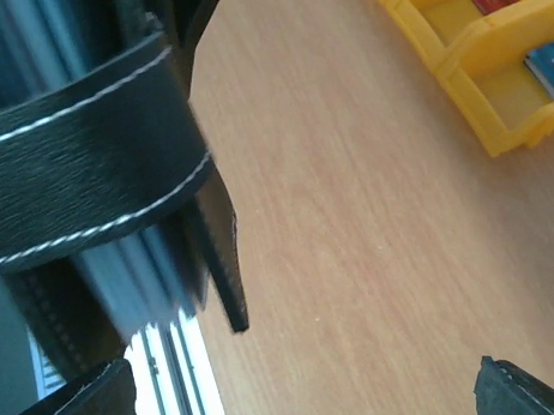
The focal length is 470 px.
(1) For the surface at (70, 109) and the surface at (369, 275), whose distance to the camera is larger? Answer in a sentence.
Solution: The surface at (369, 275) is further away.
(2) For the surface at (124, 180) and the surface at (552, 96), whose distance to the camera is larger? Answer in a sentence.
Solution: The surface at (552, 96) is further away.
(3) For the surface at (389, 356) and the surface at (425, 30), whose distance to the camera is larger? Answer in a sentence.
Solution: The surface at (425, 30) is further away.
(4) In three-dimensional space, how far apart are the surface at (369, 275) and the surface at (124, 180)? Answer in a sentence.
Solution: It comes to 16.7 inches.
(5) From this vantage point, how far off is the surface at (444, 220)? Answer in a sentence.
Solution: The camera is 19.0 inches from the surface at (444, 220).
